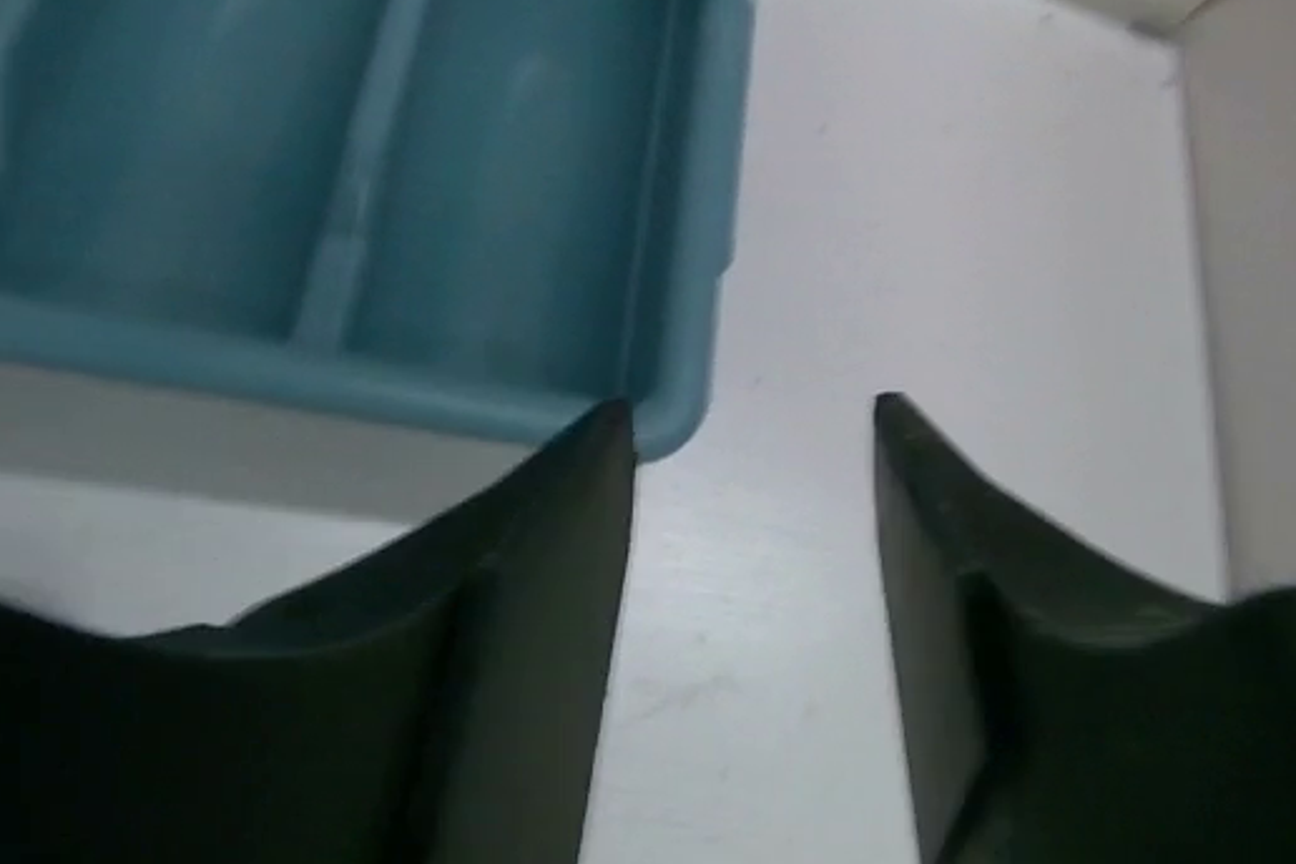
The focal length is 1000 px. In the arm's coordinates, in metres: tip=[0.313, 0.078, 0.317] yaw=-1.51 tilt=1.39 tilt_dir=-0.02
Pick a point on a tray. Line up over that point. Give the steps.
Tray: at (272, 194)
Going straight down, the gripper lands at: (477, 668)
Gap right in the picture ≈ -0.109 m
Gap up in the picture ≈ 0.178 m
Picture right, in the arm's axes = (cos(yaw), sin(yaw)) = (cos(-1.51), sin(-1.51)) = (0.061, -0.998)
Picture up, in the arm's axes = (-sin(yaw), cos(yaw)) = (0.998, 0.061)
Move = gap right × picture right + gap up × picture up = -0.109 × (0.061, -0.998) + 0.178 × (0.998, 0.061) = (0.171, 0.120) m
Target = tip + move = (0.313, 0.078) + (0.171, 0.120) = (0.484, 0.198) m
Distance to move = √(0.171² + 0.120²) = 0.209 m
Lined up before the move (within 0.02 m)? 0.209 ≥ 0.02, so no
